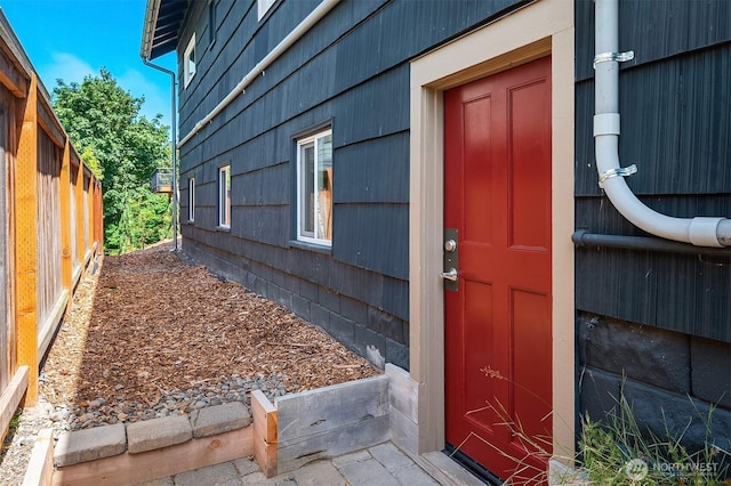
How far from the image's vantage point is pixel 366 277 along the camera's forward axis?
11.3 ft

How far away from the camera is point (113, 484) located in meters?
2.37

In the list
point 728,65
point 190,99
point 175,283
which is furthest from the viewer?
point 190,99

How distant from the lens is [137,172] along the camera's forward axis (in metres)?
26.2

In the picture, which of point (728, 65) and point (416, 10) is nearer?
point (728, 65)

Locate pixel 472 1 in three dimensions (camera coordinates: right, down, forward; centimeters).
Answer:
(49, -112, 234)

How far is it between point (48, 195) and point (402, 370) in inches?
124

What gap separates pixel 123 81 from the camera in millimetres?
28375

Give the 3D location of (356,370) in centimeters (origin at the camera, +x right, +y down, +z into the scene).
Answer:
(-6, 83, 329)

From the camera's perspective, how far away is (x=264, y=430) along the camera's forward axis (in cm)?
257

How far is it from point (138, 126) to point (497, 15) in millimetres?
28274

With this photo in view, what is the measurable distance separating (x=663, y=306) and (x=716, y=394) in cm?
28

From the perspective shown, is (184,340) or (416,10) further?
(184,340)

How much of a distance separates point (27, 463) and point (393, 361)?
1864mm

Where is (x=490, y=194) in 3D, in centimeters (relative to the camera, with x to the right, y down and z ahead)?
(60, -23, 242)

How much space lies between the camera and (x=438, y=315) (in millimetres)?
2750

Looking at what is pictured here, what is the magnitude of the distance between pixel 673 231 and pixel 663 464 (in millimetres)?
699

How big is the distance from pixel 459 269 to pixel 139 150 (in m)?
27.1

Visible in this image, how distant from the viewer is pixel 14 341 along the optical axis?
2.51m

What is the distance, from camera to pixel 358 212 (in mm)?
3484

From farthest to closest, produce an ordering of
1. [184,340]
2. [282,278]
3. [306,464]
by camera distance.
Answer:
[282,278] > [184,340] > [306,464]

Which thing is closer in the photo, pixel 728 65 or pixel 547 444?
pixel 728 65

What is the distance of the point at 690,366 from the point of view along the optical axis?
1.54 m
